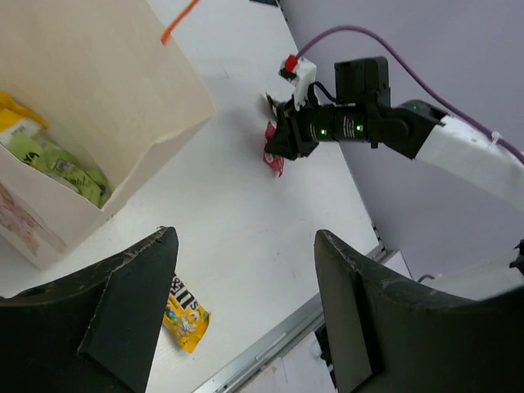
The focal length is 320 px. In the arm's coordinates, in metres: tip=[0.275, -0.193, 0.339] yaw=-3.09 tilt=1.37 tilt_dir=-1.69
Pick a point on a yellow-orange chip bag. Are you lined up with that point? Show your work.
Yellow-orange chip bag: pixel (186, 318)
Where the gripper would land if it went straight down: (82, 299)
Error right in the image ~ 0.125 m
Error up in the image ~ -0.016 m
Image right, in the arm's axes = (cos(yaw), sin(yaw)) = (cos(-3.09), sin(-3.09)) = (-0.999, -0.052)
Image up, in the arm's axes = (-sin(yaw), cos(yaw)) = (0.052, -0.999)
Move = error right * image right + error up * image up = 0.125 * (-0.999, -0.052) + (-0.016) * (0.052, -0.999) = (-0.126, 0.009) m
New position = tip + move = (0.275, -0.193) + (-0.126, 0.009) = (0.149, -0.184) m
Distance to move = sqrt((-0.126)**2 + 0.009**2) = 0.126 m
Lined up (within 0.02 m)? 0.126 >= 0.02, so no
